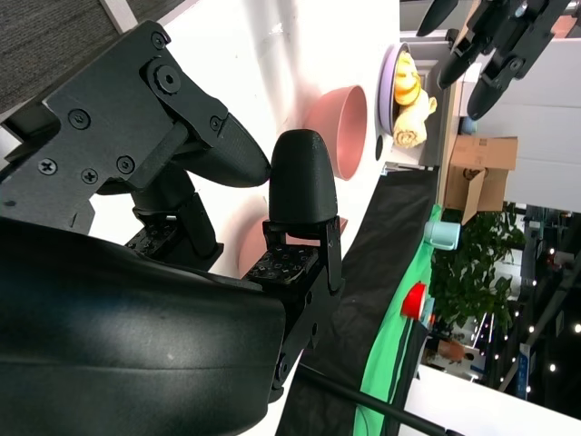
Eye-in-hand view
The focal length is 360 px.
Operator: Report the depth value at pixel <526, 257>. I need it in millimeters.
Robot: It's roughly 4571 millimeters from the lens.
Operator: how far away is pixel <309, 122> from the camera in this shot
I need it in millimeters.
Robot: Roughly 443 millimeters from the viewpoint.
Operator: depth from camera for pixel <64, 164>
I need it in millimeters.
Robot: About 67 millimeters from the camera.
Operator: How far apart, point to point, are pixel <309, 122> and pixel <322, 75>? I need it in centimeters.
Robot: Just about 9.0 centimeters.
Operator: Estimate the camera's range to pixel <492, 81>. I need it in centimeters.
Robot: 29.0 centimeters.
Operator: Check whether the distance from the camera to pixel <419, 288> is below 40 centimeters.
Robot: no
